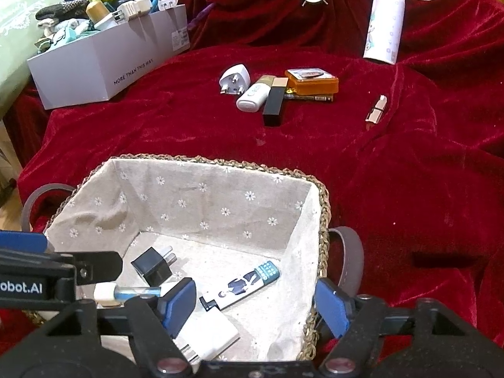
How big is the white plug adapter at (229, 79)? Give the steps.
Actual size ≈ 4.2 cm
Edges: (219, 79), (250, 79)
Size in pixels = 250 - 219 = 31 px
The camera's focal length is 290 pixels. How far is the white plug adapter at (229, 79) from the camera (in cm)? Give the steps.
Distance from the camera = focal length * actual size / size in pixels = 290 * 4.2 / 31 = 39.3 cm
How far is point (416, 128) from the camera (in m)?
0.270
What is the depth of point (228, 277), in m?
0.276
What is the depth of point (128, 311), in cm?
8.2
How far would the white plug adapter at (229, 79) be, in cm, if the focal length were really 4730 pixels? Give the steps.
Distance from the camera = focal length * actual size / size in pixels = 4730 * 4.2 / 31 = 640.8 cm
